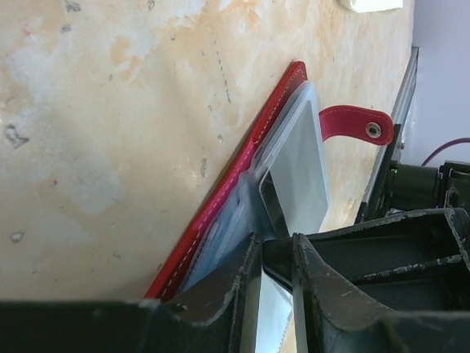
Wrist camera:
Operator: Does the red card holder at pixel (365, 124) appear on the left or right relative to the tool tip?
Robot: Right.
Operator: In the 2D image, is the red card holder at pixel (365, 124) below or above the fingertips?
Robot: Above.
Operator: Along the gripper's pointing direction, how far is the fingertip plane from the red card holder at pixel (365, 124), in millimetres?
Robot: 79 millimetres.
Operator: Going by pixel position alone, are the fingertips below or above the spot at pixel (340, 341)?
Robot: Above.
